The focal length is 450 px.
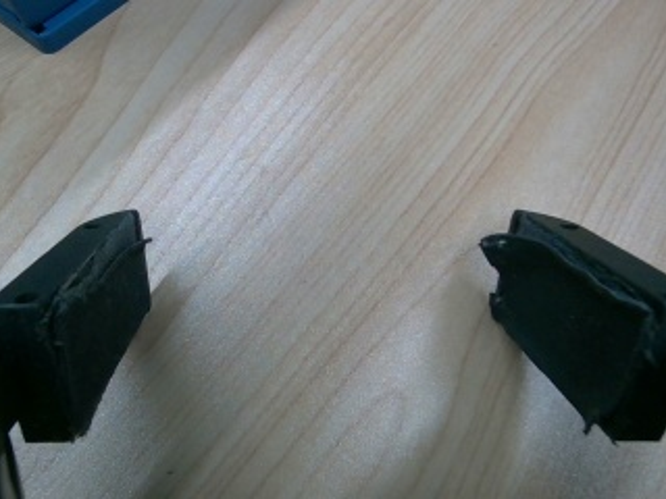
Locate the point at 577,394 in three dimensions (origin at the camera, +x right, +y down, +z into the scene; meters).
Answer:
(0.041, 0.024, 0.079)

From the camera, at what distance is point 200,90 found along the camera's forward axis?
12.4 cm

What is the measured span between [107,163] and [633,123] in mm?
142

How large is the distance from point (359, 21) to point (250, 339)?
102 mm

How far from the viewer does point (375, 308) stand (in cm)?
10.3

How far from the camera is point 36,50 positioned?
125 mm

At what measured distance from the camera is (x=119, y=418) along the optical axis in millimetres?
89

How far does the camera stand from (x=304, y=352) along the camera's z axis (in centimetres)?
9.7

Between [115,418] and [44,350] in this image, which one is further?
[115,418]

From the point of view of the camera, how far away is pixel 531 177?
0.395 ft

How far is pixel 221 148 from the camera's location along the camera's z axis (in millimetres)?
117

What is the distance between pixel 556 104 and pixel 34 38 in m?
0.15

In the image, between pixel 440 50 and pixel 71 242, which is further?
pixel 440 50

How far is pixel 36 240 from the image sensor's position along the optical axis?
0.335ft

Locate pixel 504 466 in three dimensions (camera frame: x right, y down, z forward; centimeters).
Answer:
(3.3, 4.3, 9.2)

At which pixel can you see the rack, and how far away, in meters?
(46, 21), 0.123 meters

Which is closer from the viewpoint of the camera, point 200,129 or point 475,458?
point 475,458
